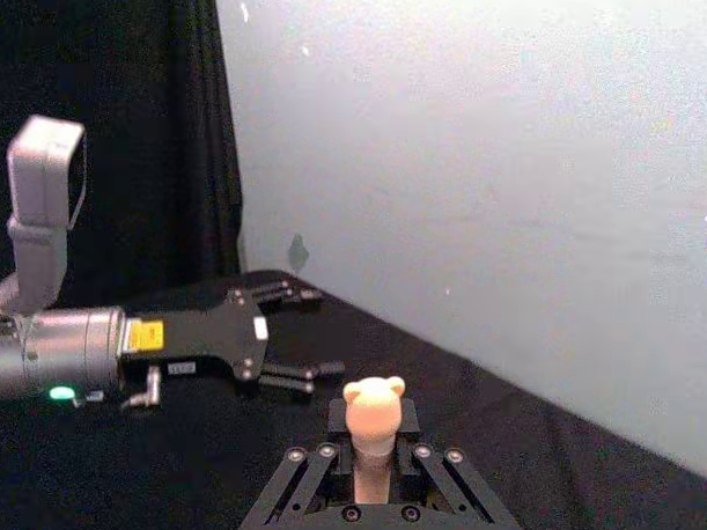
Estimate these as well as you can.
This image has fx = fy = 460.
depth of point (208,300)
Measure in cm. 71.5 cm
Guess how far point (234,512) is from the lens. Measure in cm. 33.7 cm
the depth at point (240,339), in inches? 12.6 in
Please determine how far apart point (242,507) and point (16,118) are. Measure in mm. 728 mm
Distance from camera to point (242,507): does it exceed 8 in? Yes
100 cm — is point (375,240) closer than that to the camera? Yes
